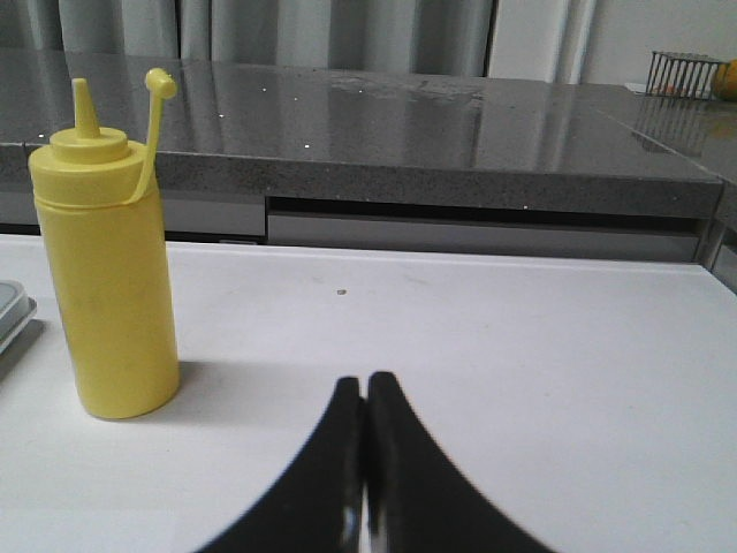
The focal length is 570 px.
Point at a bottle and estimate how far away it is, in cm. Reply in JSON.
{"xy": [96, 189], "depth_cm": 29.4}
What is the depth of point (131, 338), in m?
0.338
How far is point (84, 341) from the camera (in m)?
0.334
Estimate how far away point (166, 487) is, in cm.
31.5
